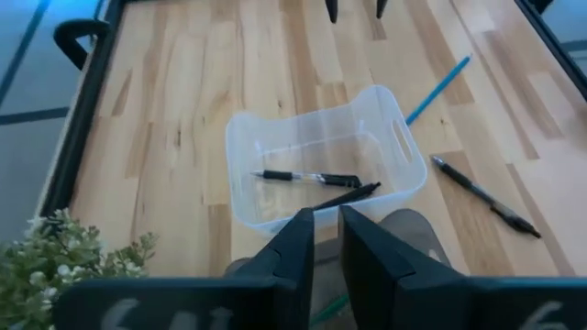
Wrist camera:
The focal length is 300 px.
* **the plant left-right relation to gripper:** left
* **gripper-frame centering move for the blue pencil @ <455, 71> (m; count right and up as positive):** (0.230, 0.040)
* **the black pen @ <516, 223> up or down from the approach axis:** down
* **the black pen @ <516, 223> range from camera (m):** 0.335
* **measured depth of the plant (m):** 0.180
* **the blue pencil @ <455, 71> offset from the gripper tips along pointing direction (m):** 0.376
